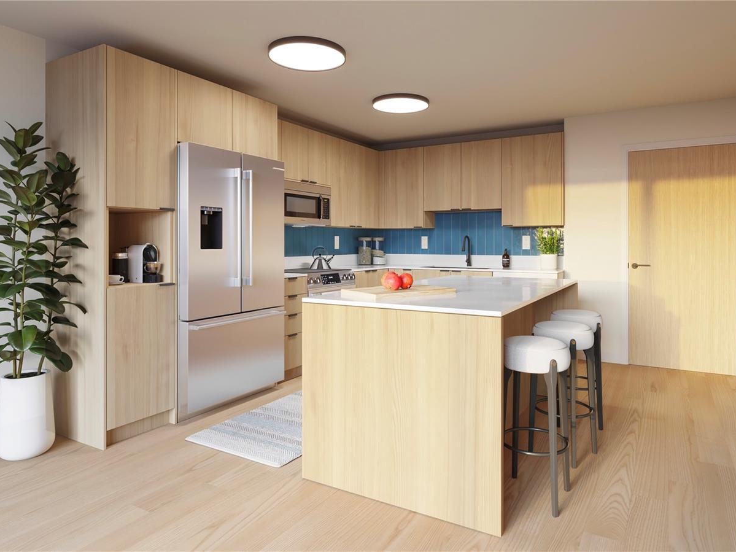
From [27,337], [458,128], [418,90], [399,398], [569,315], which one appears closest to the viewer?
[399,398]

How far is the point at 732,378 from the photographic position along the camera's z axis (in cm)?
422

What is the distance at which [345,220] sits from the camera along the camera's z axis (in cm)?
549

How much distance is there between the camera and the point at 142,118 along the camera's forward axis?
3.08 metres

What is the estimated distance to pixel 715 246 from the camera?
14.2ft

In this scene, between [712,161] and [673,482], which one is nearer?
[673,482]

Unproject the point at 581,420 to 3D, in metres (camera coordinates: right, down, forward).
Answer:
(1.36, 0.92, 3.23)

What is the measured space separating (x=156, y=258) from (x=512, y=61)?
104 inches

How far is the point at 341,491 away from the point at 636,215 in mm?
3782

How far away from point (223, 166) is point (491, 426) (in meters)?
2.48

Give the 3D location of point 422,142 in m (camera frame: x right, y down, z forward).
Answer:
(0.64, -1.55, 5.98)

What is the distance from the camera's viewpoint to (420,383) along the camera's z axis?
2.13m

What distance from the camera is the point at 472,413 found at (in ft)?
6.56

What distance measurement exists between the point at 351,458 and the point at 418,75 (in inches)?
107

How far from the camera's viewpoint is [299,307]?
4.44 metres

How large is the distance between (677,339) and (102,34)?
16.3 feet

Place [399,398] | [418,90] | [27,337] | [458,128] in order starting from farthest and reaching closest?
[458,128] → [418,90] → [27,337] → [399,398]

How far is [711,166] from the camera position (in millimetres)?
4334

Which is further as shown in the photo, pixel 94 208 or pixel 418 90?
pixel 418 90

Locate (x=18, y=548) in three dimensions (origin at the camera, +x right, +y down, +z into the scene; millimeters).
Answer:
(-1289, 1006, 1974)

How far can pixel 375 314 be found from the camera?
2229 millimetres

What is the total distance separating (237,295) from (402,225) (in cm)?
280
